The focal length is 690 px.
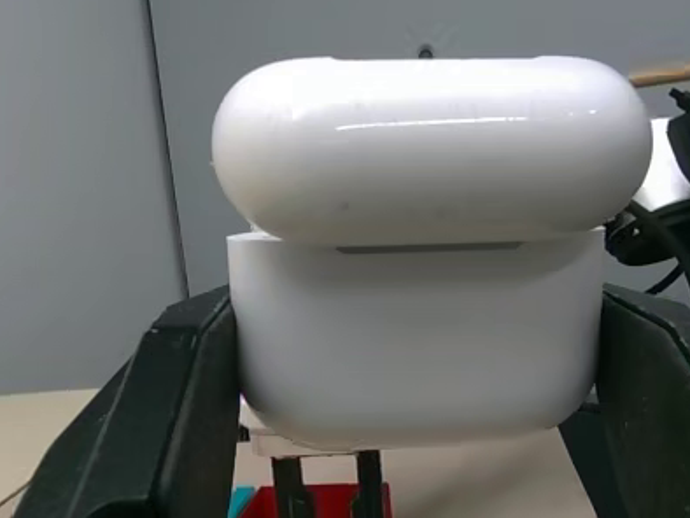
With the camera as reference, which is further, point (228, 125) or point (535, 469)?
point (535, 469)

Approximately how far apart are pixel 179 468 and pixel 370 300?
0.033m

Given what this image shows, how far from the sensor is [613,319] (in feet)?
0.288

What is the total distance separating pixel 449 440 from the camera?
9.0 centimetres

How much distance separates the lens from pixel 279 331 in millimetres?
87

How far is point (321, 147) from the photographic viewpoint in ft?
0.239

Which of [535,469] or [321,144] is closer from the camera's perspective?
[321,144]

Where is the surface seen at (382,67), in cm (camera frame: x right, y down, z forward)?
(0.4, -2.1, 7.6)

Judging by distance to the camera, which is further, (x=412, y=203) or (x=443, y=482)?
(x=443, y=482)

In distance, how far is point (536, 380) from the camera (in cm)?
8.6

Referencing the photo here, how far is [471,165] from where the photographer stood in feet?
0.243

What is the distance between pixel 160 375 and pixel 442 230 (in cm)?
3.5

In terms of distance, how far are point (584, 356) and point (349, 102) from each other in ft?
0.144

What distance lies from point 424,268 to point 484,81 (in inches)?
0.93

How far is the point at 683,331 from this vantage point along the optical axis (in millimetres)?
74

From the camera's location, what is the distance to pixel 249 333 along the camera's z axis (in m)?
0.089

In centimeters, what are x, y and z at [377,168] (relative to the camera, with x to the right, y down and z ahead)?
(0.3, -1.0, 7.4)

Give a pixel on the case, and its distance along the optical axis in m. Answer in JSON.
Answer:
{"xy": [417, 273], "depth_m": 0.085}
